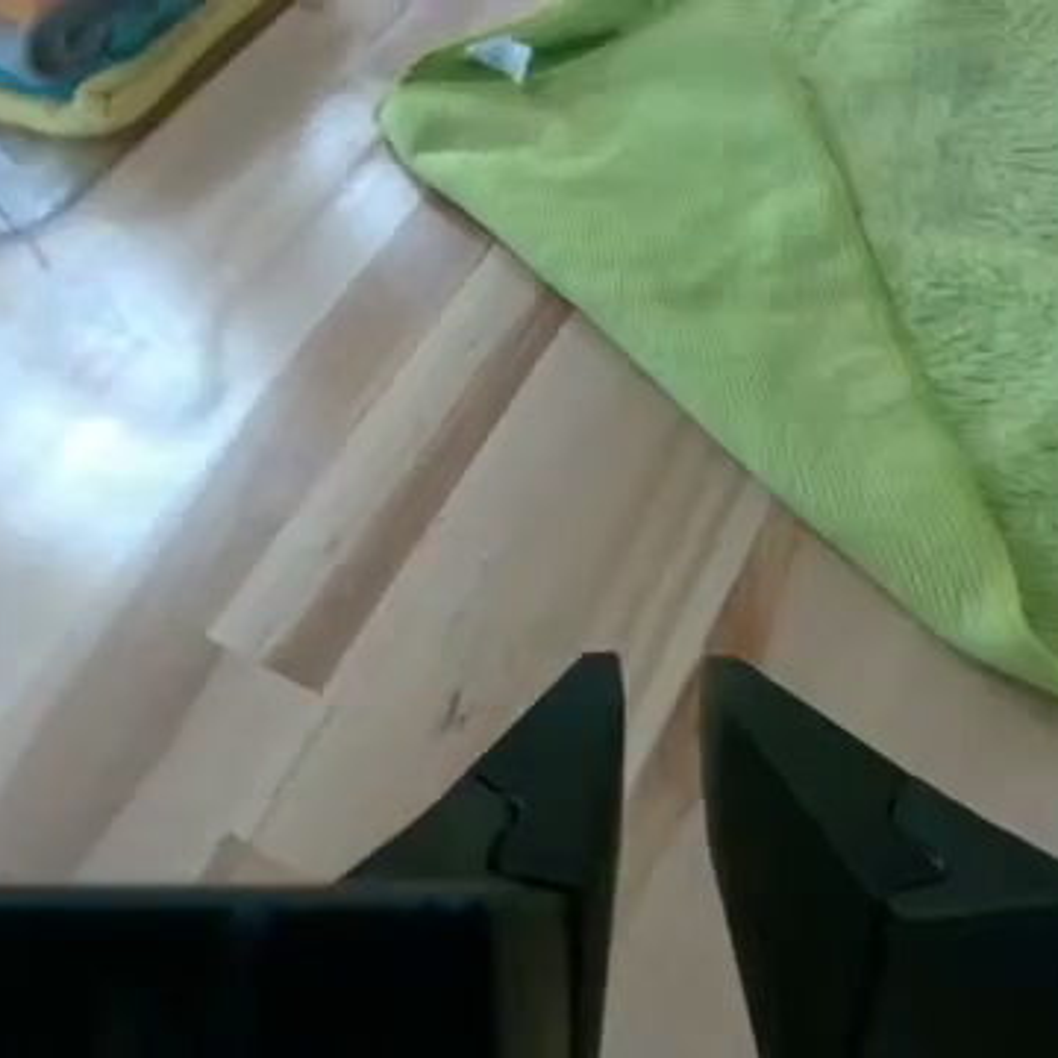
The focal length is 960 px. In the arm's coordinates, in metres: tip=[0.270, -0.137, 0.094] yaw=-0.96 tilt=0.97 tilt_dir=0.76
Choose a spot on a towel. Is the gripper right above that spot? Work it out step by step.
Towel: pixel (833, 189)
Where the gripper would land: (748, 931)
Error right in the picture: about 0.050 m
Error up in the picture: about 0.234 m
Picture right, in the arm's axes = (cos(yaw), sin(yaw)) = (cos(-0.96), sin(-0.96)) = (0.574, -0.819)
Picture up, in the arm's axes = (-sin(yaw), cos(yaw)) = (0.819, 0.574)
Move = error right * picture right + error up * picture up = 0.050 * (0.574, -0.819) + 0.234 * (0.819, 0.574) = (0.220, 0.093) m
Target = tip + move = (0.270, -0.137) + (0.220, 0.093) = (0.490, -0.044) m
Length of the move = sqrt(0.220^2 + 0.093^2) = 0.239 m
Lined up (within 0.02 m)? 0.239 >= 0.02, so no
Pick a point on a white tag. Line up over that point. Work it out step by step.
White tag: pixel (501, 54)
Where the gripper would land: (748, 931)
Error right in the picture: about -0.069 m
Error up in the picture: about 0.341 m
Picture right, in the arm's axes = (cos(yaw), sin(yaw)) = (cos(-0.96), sin(-0.96)) = (0.574, -0.819)
Picture up, in the arm's axes = (-sin(yaw), cos(yaw)) = (0.819, 0.574)
Move = error right * picture right + error up * picture up = -0.069 * (0.574, -0.819) + 0.341 * (0.819, 0.574) = (0.240, 0.252) m
Target = tip + move = (0.270, -0.137) + (0.240, 0.252) = (0.510, 0.115) m
Length of the move = sqrt(0.240^2 + 0.252^2) = 0.348 m
Lined up already (within 0.02 m)? 0.348 >= 0.02, so no
